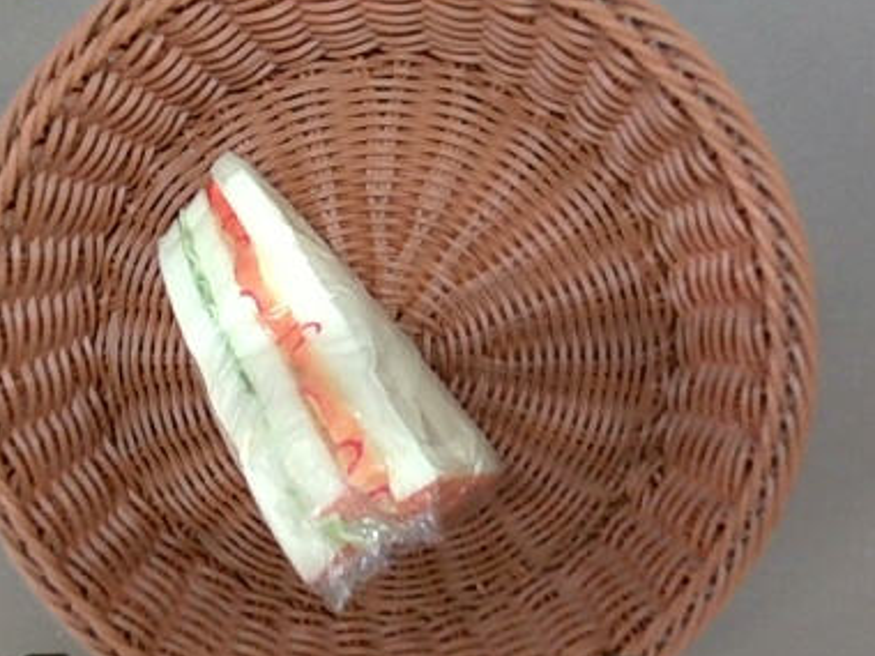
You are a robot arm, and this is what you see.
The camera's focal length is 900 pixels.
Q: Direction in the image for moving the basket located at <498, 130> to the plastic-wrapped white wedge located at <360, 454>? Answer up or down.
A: down
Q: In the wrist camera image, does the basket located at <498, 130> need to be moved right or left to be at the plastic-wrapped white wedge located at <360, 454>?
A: left
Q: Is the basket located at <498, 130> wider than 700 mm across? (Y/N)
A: N
